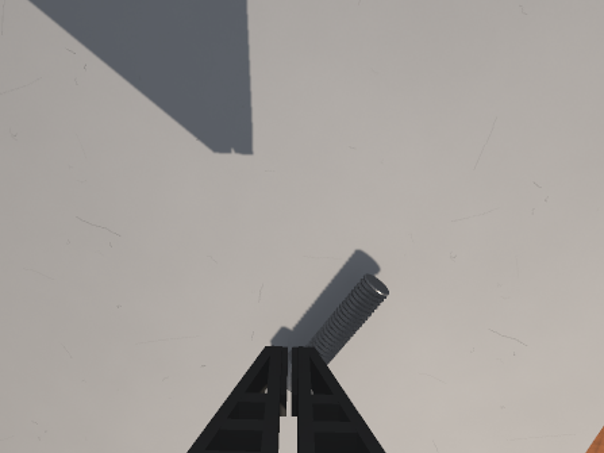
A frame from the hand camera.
> Say how far the bolt near 346,319 is from the surface at 387,70. Use m.
0.091 meters
> What's the z-distance of the bolt near 346,319 from the camera in m?
0.183 meters
> How far is the surface at 430,376 away from the surface at 550,354 in m?
0.049 meters
> Can you tell if the surface at 519,53 is more than 0.27 meters away from the camera? Return a boolean.
false
> Give me the depth of the surface at 472,302. Use m.
0.194 meters
> Guess how far the surface at 550,354 is from the lens. Use m.
0.202 meters
